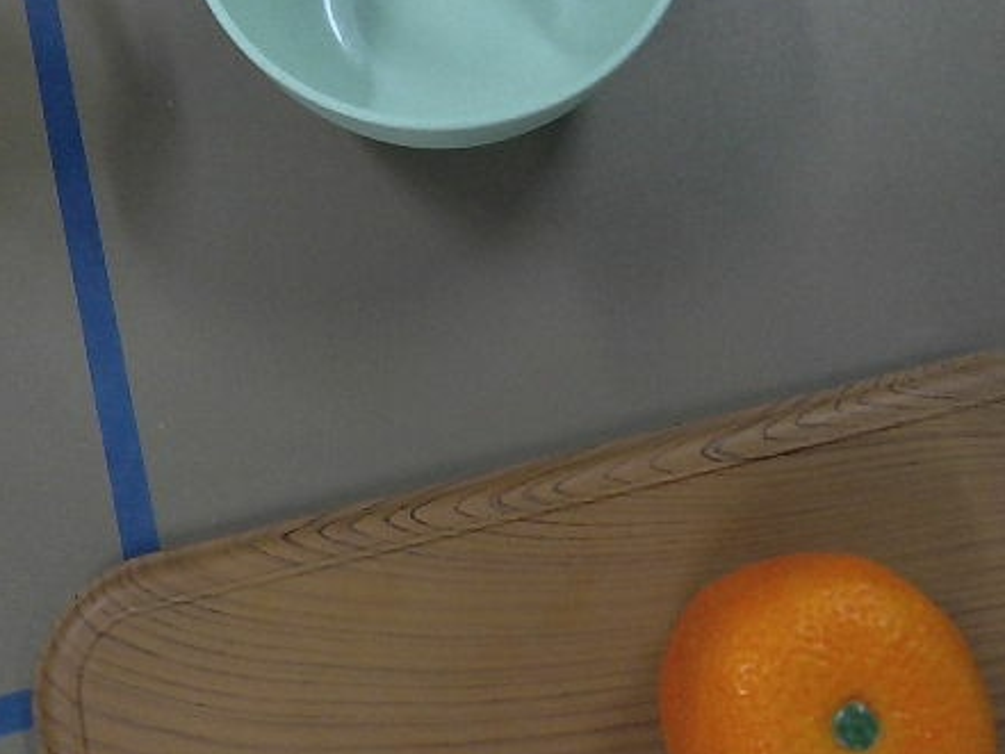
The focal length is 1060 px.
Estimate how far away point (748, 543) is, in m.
0.28
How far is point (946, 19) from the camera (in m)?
0.34
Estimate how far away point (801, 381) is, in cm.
30.3
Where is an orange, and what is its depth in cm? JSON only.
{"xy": [823, 700], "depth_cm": 22.0}
